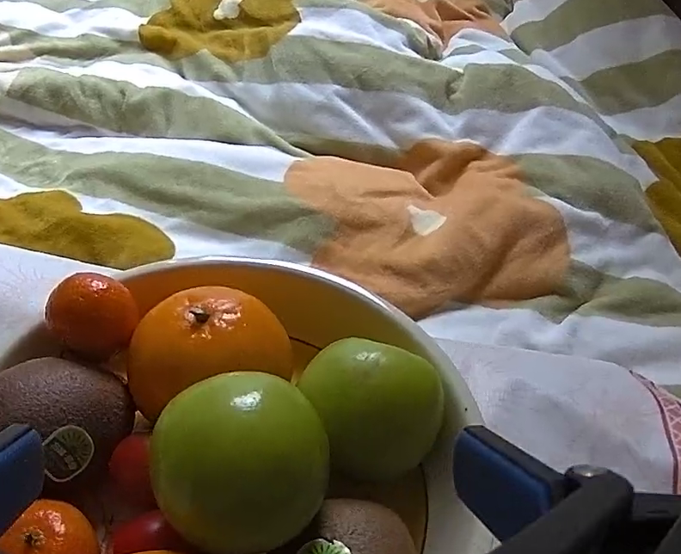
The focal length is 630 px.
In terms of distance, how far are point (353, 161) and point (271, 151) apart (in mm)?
89

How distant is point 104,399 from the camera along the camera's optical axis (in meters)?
0.217

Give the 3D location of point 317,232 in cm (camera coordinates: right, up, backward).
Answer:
(-2.1, 4.1, -59.2)

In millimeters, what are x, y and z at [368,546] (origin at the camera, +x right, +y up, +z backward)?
(10, -82, -184)

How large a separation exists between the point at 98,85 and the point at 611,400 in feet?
2.363

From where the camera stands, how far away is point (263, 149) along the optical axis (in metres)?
0.690

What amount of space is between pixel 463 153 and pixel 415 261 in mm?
179

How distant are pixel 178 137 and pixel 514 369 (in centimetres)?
54.7

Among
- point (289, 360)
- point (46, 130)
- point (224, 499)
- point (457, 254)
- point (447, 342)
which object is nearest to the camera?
point (224, 499)

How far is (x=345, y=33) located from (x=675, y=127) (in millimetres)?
453

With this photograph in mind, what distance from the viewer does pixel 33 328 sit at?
244 millimetres

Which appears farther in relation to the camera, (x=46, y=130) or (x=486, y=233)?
(x=46, y=130)

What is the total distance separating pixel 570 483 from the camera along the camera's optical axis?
0.325ft

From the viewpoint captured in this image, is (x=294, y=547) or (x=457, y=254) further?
(x=457, y=254)

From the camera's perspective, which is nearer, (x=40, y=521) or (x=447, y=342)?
(x=40, y=521)

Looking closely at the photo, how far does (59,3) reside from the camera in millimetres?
955

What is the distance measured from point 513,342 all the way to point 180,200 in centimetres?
34.6

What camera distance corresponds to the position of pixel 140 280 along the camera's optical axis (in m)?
0.266

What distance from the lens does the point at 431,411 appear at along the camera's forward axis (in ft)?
0.692

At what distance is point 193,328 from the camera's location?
22.3 cm

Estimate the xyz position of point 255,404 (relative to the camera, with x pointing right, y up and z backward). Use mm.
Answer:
(-24, -37, -182)

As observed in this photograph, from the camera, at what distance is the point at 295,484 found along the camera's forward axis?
0.580 ft

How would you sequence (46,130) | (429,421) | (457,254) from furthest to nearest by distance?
(46,130), (457,254), (429,421)
